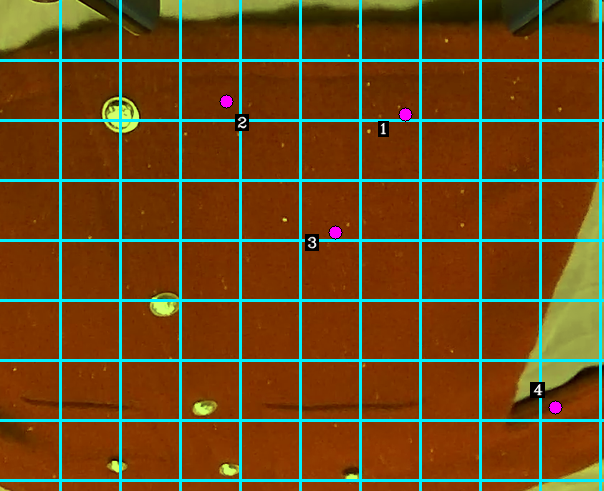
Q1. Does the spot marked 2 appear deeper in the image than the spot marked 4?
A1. nope

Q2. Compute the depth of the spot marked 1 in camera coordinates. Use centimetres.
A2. 23.2

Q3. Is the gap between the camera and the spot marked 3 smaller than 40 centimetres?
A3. yep

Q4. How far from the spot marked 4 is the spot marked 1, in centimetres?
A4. 30.8

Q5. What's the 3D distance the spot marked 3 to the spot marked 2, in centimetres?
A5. 8.6

